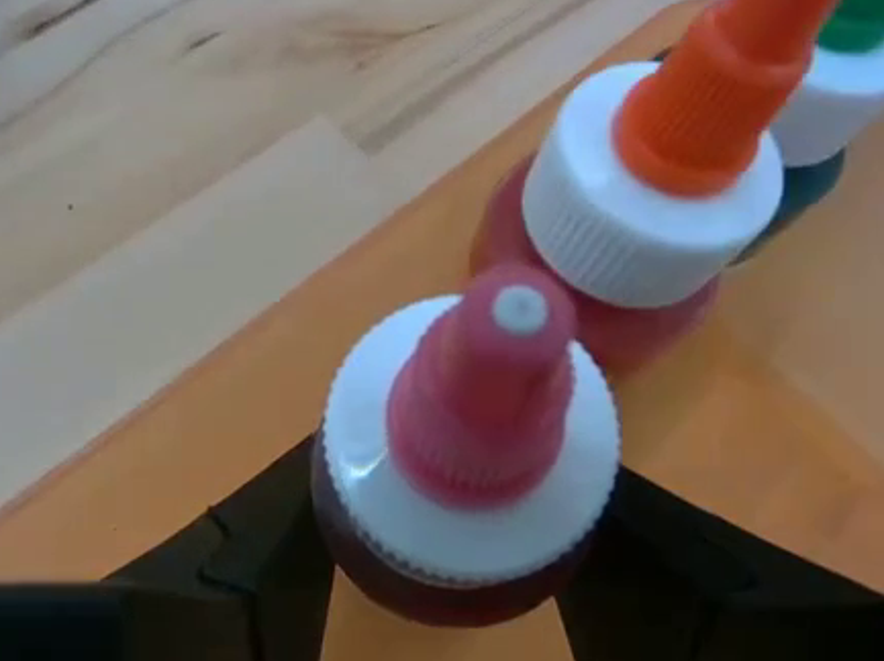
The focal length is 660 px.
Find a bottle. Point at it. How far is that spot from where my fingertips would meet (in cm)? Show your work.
Where the fingertips would meet: at (444, 465), depth ≈ 11.0 cm
Bottle: at (466, 443), depth ≈ 6.5 cm
Forward = object depth - fingertip depth = 6.5 - 11.0 = -4.5 cm
Right of the fingertips ≈ -0.2 cm
Down from the fingertips ≈ -1.0 cm
Total distance = √(forward² + right² + down²) = √((-4.5)² + (-0.2)² + (-1.0)²) = 4.6 cm
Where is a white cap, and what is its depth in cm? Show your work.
Pixel: (637, 243)
Opposite edges: (549, 135), (738, 252)
Size in the image = √((738 - 549)² + (252 - 135)²) = 222 px
True size ≈ 3.5 cm
Distance from the camera = focal length · true size / size in the image = 660 · 3.5 / 222 = 10.4 cm
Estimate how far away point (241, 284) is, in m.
0.17
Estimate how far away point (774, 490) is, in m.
0.16
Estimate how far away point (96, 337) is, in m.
0.16
